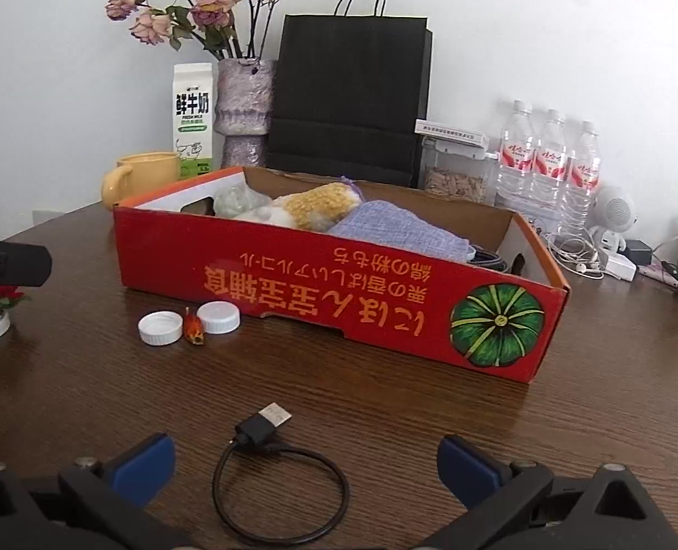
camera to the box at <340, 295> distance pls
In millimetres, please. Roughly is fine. 260 millimeters.
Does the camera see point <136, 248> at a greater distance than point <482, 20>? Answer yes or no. No.
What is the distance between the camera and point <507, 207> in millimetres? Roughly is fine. 587 millimeters.
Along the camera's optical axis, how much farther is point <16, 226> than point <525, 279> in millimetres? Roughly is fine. 964 millimeters.
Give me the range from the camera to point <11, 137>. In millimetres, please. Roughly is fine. 1053 millimeters.
